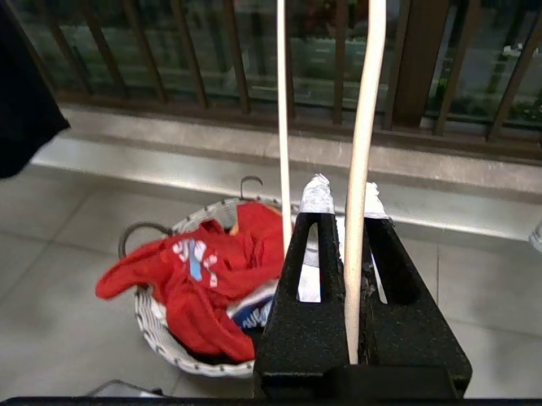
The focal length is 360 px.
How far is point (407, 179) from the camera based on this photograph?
0.87m

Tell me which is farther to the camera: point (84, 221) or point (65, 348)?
point (84, 221)

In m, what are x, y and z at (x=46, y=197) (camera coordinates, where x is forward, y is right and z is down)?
(1.349, -0.767, -0.019)

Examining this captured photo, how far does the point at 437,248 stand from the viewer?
98.7cm

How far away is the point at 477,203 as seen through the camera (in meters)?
0.89

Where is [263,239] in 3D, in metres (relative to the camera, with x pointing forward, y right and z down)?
(0.649, -0.011, 0.063)

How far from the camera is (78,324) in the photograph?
40.06 inches

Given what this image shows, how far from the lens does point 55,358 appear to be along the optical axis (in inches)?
38.18

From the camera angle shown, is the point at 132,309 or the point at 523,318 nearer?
the point at 523,318

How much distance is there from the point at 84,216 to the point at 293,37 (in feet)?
2.91

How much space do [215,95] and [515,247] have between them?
0.91m

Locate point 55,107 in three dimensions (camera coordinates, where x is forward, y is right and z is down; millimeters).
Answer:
(716, -392, -175)

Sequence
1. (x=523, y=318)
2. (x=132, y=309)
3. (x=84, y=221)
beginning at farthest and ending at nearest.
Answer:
(x=84, y=221) > (x=132, y=309) > (x=523, y=318)

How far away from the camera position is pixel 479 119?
84.1 cm

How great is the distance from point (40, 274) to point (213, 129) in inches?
26.09

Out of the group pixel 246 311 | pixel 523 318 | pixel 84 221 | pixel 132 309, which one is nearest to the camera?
pixel 246 311

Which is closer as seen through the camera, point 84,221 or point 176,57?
point 176,57

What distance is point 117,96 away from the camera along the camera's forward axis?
1.13 meters

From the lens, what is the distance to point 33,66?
2.182ft

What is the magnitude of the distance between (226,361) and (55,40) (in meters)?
0.97

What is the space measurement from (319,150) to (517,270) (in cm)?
60.9

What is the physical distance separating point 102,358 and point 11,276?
438mm

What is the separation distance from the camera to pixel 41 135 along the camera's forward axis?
69.7 cm
